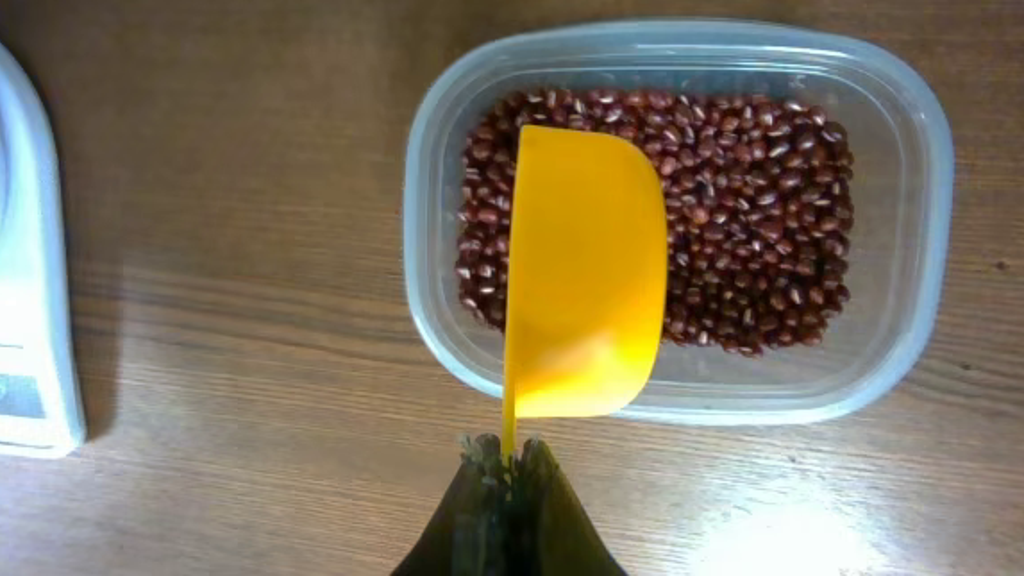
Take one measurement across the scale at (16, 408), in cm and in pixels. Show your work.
True size ≈ 19.3 cm
Opposite edges: (17, 63), (17, 453)
Size in the image = 453 - 63 = 390 px
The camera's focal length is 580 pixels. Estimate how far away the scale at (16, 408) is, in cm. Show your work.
Depth = focal length × true size / size in the image = 580 × 19.3 / 390 = 28.7 cm
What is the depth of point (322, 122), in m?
0.263
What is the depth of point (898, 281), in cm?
17.1
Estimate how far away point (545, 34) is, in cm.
17.3
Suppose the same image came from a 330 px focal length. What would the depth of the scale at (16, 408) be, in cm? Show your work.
Depth = focal length × true size / size in the image = 330 × 19.3 / 390 = 16.3 cm
